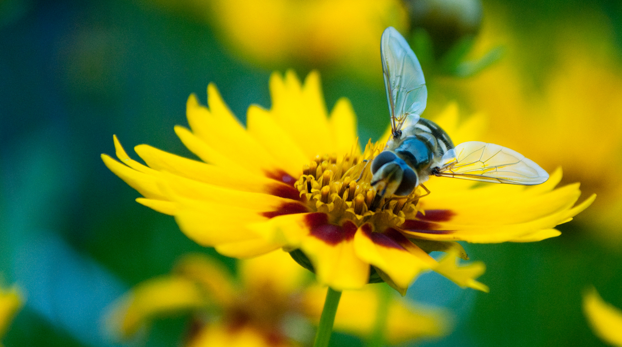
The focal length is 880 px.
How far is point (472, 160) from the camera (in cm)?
8.9
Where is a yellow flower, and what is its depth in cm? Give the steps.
Location: (329, 191)
Opposite edges: (106, 158), (557, 232)
Span in the image = sqrt((557 - 106)^2 + (232 - 158)^2) = 457 px
True span ≈ 4.5 cm
Distance = focal length * true span / span in the image = 880 * 4.5 / 457 = 8.7 cm
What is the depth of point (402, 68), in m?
0.098
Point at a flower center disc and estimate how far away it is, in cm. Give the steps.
Location: (351, 190)
Opposite edges: (303, 173), (415, 212)
Span in the image = sqrt((415 - 303)^2 + (212 - 173)^2) = 119 px
True span ≈ 1.2 cm
Distance = focal length * true span / span in the image = 880 * 1.2 / 119 = 8.9 cm
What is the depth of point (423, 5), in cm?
10.8
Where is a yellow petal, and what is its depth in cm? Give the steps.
Location: (499, 231)
Opposite edges: (404, 231), (592, 201)
Span in the image = sqrt((592 - 404)^2 + (231 - 201)^2) = 190 px
True span ≈ 1.7 cm
Distance = focal length * true span / span in the image = 880 * 1.7 / 190 = 7.9 cm
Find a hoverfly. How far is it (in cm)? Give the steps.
Location: (429, 138)
Opposite edges: (381, 54), (530, 184)
Span in the image = sqrt((530 - 381)^2 + (184 - 54)^2) = 198 px
True span ≈ 2.0 cm
Distance = focal length * true span / span in the image = 880 * 2.0 / 198 = 8.9 cm
